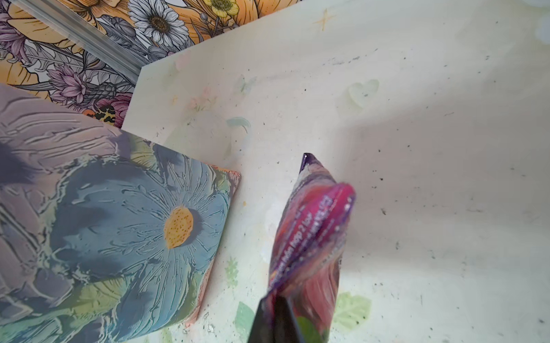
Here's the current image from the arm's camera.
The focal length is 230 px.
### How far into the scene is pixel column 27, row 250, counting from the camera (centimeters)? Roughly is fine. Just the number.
12

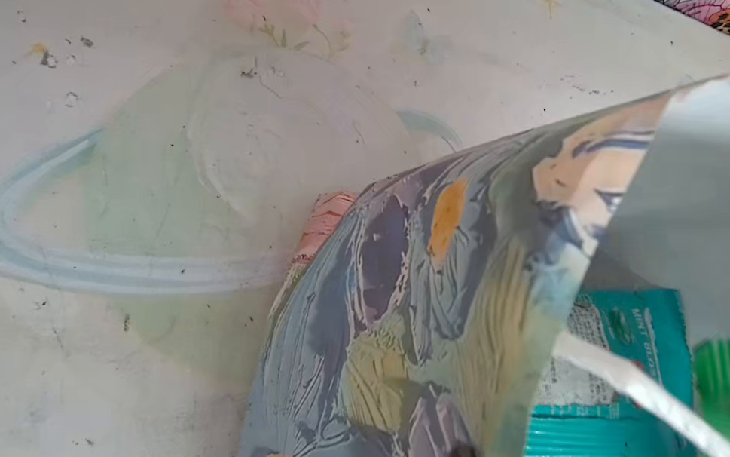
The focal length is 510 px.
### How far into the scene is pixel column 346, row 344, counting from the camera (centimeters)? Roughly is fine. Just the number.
16

